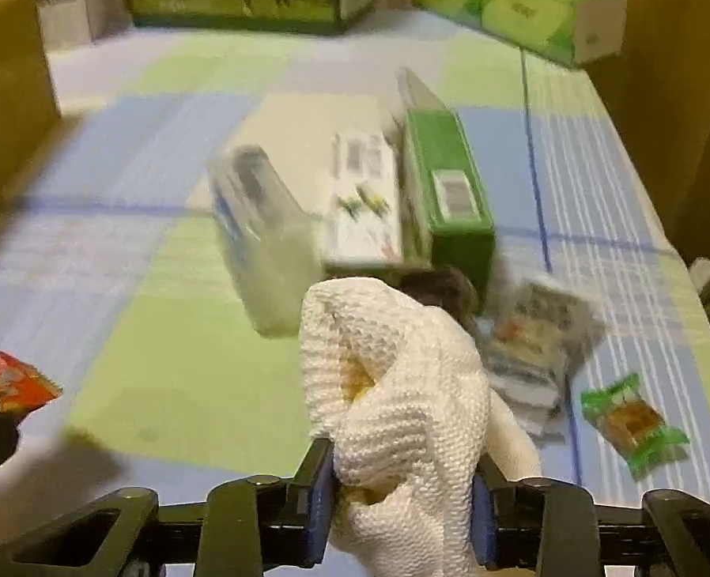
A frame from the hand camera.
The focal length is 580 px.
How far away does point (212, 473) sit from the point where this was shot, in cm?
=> It's 22.7 cm away.
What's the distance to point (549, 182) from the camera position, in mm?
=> It's about 387 mm away.
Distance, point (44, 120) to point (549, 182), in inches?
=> Best guess: 16.3 in.
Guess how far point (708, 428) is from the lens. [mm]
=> Roughly 234 mm.
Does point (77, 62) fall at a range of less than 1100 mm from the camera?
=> yep
